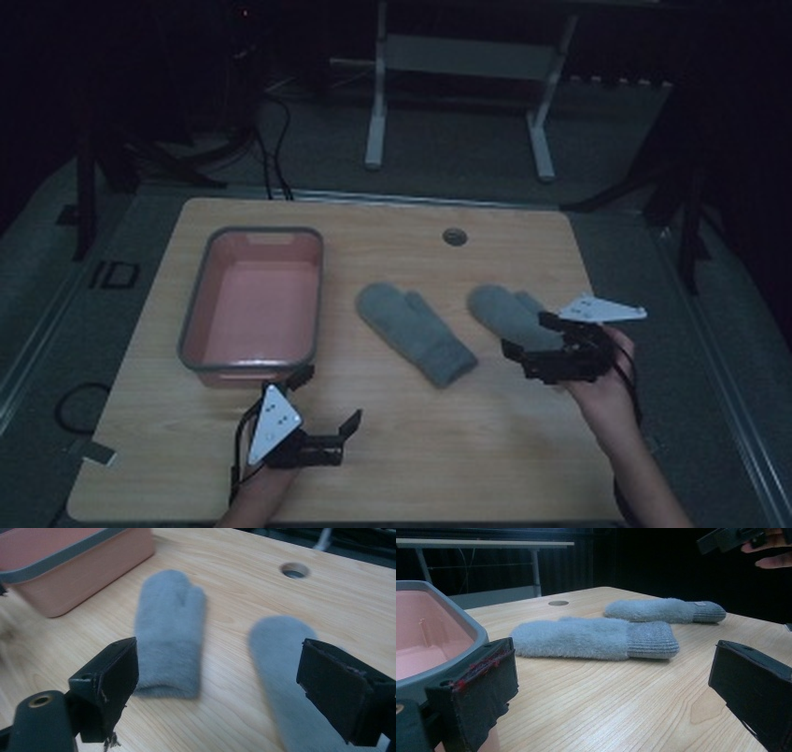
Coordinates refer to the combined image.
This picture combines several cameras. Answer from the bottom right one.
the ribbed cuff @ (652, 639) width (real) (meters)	0.059
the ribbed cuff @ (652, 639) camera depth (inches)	9.6
